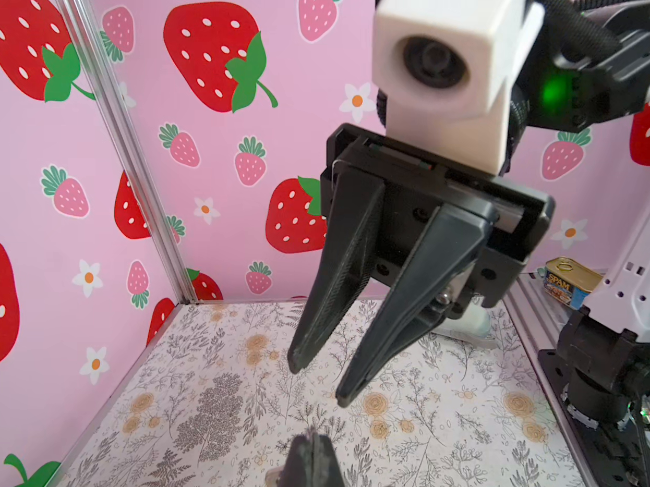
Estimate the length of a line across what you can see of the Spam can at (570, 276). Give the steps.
Actual size ≈ 7.4 cm
Endpoints: (558, 299), (578, 262)
Size in the image = √((578 - 558)² + (299 - 262)²) = 42 px
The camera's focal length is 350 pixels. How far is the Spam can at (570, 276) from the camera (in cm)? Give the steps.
Depth = focal length × actual size / size in the image = 350 × 7.4 / 42 = 61.7 cm
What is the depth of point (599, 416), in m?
0.443
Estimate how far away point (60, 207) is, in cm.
59.4
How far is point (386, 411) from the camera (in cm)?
52.9
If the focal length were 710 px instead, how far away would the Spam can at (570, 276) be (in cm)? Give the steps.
Depth = focal length × actual size / size in the image = 710 × 7.4 / 42 = 125.1 cm
